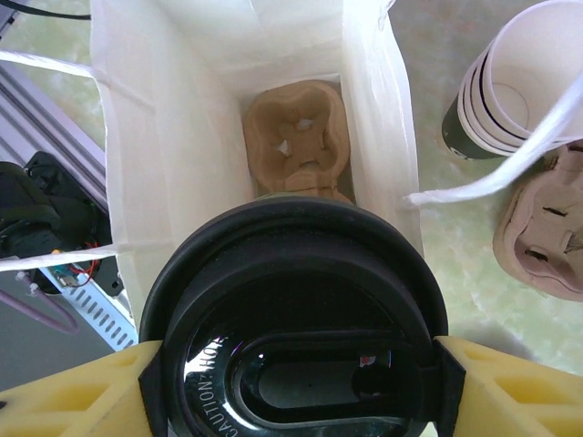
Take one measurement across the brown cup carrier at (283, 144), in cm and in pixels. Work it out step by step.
Real size ≈ 9.9 cm
Endpoints: (246, 148), (348, 139)
Size in pixels = √((348 - 246)² + (148 - 139)²) = 102 px
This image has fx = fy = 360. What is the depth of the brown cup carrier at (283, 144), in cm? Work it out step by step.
Depth = focal length × real size / size in pixels = 360 × 9.9 / 102 = 34.9 cm
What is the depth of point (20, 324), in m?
0.466
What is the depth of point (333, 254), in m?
0.080
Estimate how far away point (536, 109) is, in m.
0.300
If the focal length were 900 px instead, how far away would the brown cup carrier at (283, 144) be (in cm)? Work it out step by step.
Depth = focal length × real size / size in pixels = 900 × 9.9 / 102 = 87.4 cm
